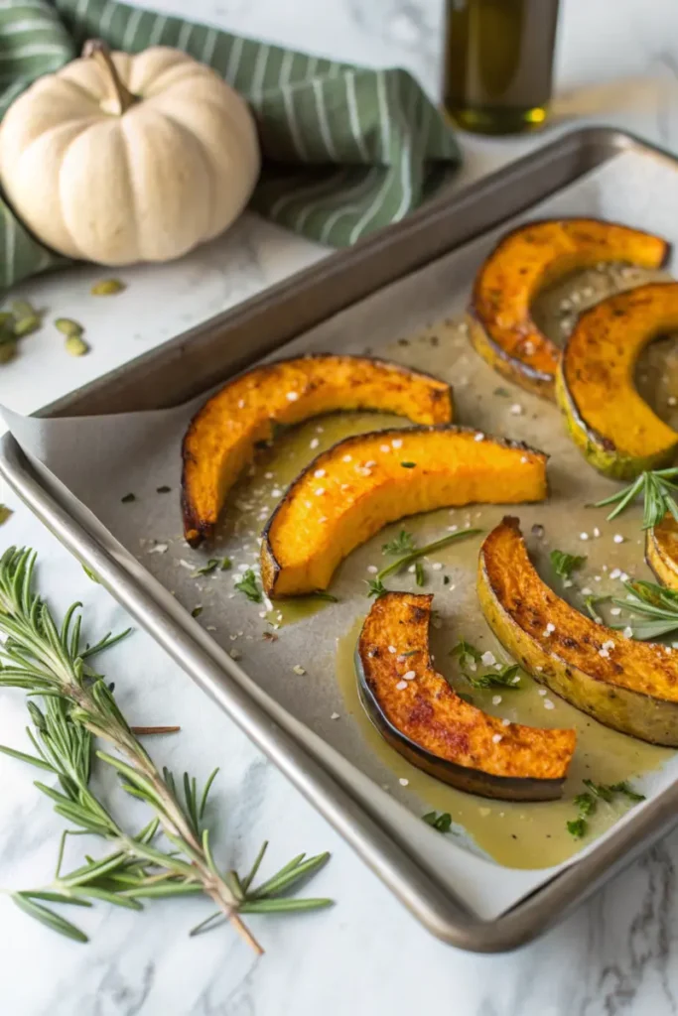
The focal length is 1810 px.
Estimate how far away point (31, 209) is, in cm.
85.6
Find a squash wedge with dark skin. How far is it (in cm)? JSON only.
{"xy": [385, 496], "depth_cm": 75.1}
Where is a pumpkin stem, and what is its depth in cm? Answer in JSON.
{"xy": [110, 74], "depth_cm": 85.1}
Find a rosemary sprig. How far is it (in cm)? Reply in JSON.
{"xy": [413, 557], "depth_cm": 74.6}
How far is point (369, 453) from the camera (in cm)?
76.2
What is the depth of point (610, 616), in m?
0.72
